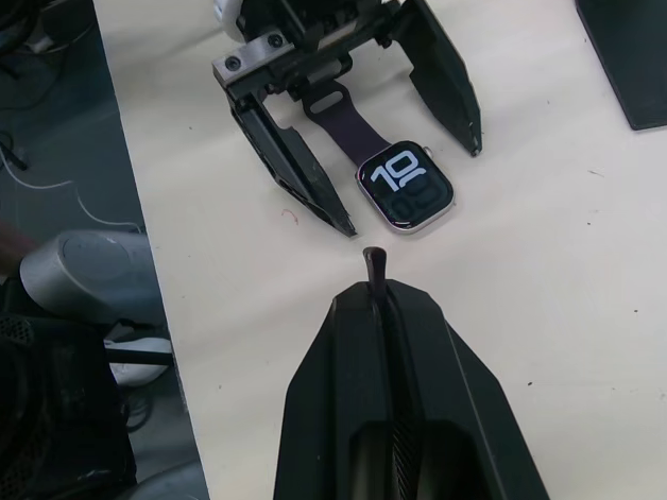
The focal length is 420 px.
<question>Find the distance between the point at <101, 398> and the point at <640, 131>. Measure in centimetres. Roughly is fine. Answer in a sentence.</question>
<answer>I'd say 35 cm.</answer>
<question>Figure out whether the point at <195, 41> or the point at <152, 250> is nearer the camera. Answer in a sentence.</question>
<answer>That's the point at <152, 250>.</answer>
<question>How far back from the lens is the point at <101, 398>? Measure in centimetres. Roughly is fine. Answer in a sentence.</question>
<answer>It's 28 cm away.</answer>
